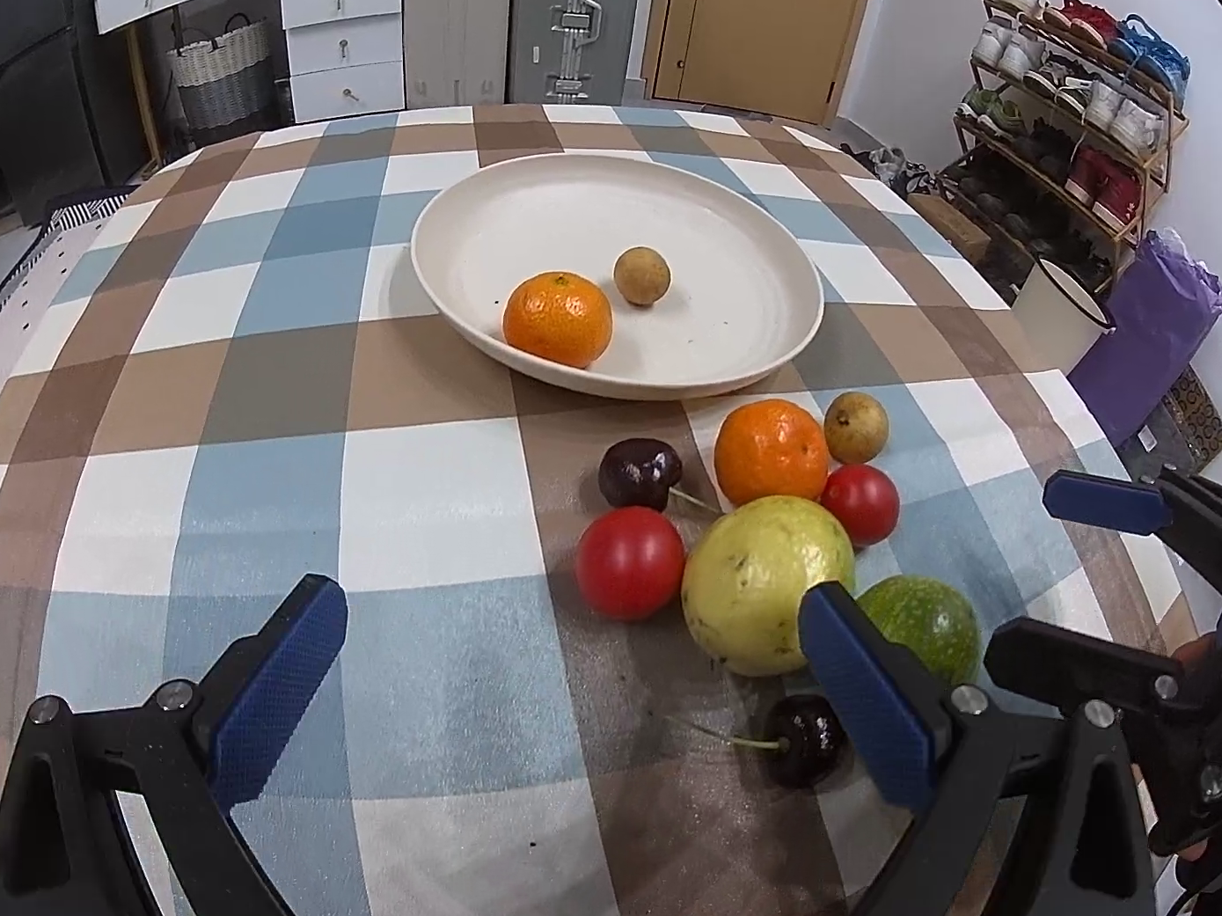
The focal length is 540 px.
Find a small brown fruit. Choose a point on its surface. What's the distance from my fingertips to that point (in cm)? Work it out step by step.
Where the fingertips would meet: pixel (568, 566), depth ≈ 13.1 cm
Small brown fruit: pixel (643, 275), depth ≈ 26.7 cm
Forward = object depth - fingertip depth = 26.7 - 13.1 = 13.6 cm
Right of the fingertips ≈ 3.8 cm
Down from the fingertips ≈ -11.1 cm
Distance = sqrt(forward^2 + right^2 + down^2) = sqrt(13.6^2 + 3.8^2 + (-11.1)^2) = 18.0 cm
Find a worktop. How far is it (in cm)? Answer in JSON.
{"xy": [234, 436], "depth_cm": 21.2}
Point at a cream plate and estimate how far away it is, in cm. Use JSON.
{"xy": [727, 225], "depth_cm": 33.6}
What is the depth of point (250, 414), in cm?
22.0
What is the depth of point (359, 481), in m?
0.20
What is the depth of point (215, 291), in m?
0.28
